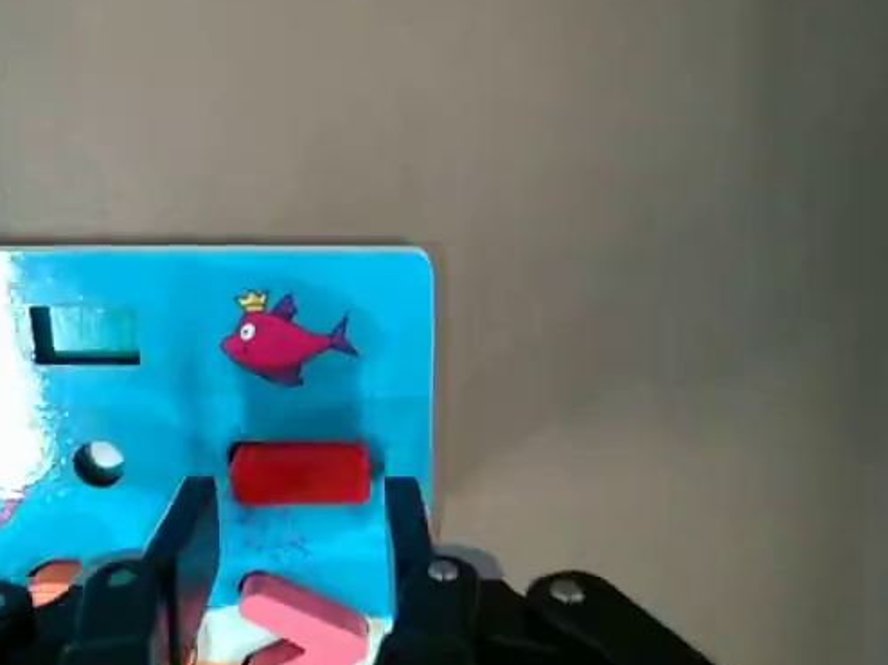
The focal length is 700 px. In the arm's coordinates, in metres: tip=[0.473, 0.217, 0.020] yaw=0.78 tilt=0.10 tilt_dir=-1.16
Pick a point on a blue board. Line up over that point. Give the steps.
Blue board: pixel (123, 367)
Spot straight below the gripper: (309, 483)
Error right in the image: about -0.045 m
Error up in the image: about 0.027 m
Image right, in the arm's axes = (cos(yaw), sin(yaw)) = (cos(0.78), sin(0.78)) = (0.711, 0.703)
Image up, in the arm's axes = (-sin(yaw), cos(yaw)) = (-0.703, 0.711)
Move = error right * image right + error up * image up = -0.045 * (0.711, 0.703) + 0.027 * (-0.703, 0.711) = (-0.051, -0.012) m
Goal = tip + move = (0.473, 0.217) + (-0.051, -0.012) = (0.422, 0.205) m
Distance to move = sqrt((-0.051)^2 + (-0.012)^2) = 0.052 m
Lined up before the move (within 0.02 m)? 0.052 >= 0.02, so no
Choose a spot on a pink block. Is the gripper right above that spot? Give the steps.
Pink block: pixel (319, 629)
Spot straight below the gripper: (309, 483)
Error right in the image: about 0.002 m
Error up in the image: about -0.040 m
Image right, in the arm's axes = (cos(yaw), sin(yaw)) = (cos(0.78), sin(0.78)) = (0.711, 0.703)
Image up, in the arm's axes = (-sin(yaw), cos(yaw)) = (-0.703, 0.711)
Move = error right * image right + error up * image up = 0.002 * (0.711, 0.703) + (-0.040) * (-0.703, 0.711) = (0.030, -0.027) m
Goal = tip + move = (0.473, 0.217) + (0.030, -0.027) = (0.503, 0.190) m
Distance to move = sqrt(0.030^2 + (-0.027)^2) = 0.040 m
Lined up (within 0.02 m)? 0.040 >= 0.02, so no
